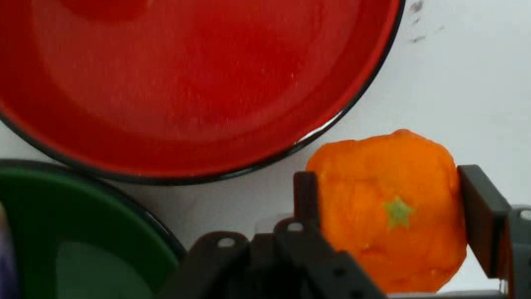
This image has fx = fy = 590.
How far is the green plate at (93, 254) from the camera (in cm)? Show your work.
Physical size ≈ 8.0 cm
Edge pixels: (19, 269), (168, 231)
Apparent size = √((168 − 19)² + (269 − 231)²) = 154 px
Distance from the camera = focal length × physical size / apparent size = 590 × 8.0 / 154 = 30.6 cm
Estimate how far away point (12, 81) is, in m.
0.308
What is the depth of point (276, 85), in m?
0.324
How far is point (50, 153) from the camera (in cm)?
28.9
